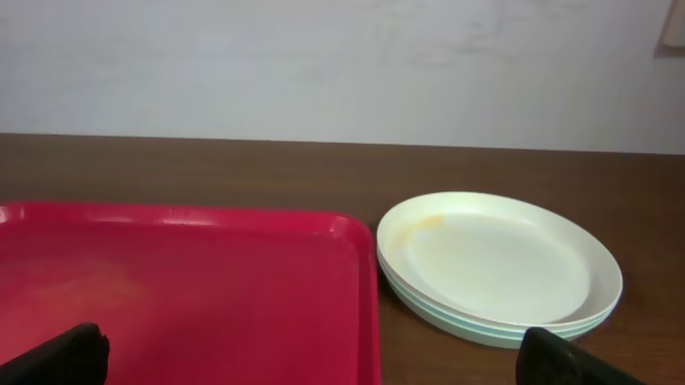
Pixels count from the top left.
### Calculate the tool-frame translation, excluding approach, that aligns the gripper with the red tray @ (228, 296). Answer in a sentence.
To line the gripper up with the red tray @ (228, 296) in its own frame, it should move 0.067 metres left and 0.154 metres down.

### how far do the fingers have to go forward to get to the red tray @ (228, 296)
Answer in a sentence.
Along where the gripper points, the separation between its tips and the red tray is 0.211 metres.

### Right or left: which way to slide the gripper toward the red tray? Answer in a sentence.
To line up with the red tray, the gripper must shift left.

